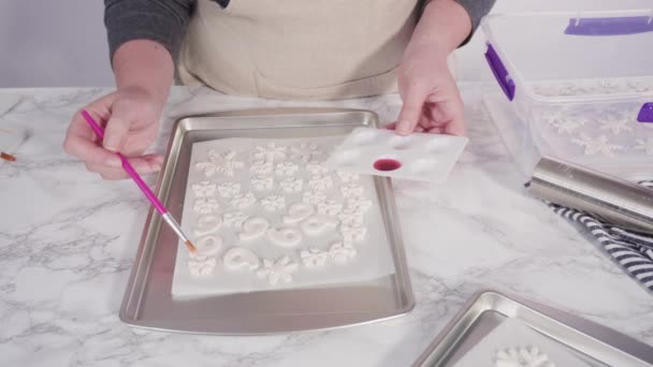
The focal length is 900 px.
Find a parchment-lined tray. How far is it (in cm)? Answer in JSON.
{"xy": [258, 304], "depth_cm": 80.2}
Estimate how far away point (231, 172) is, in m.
0.95
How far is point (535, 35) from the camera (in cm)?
102.9
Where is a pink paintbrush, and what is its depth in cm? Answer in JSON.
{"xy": [143, 187], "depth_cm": 86.3}
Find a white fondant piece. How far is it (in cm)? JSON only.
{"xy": [277, 269], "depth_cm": 82.5}
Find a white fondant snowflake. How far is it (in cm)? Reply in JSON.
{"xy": [596, 145], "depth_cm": 94.8}
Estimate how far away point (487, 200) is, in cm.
91.7
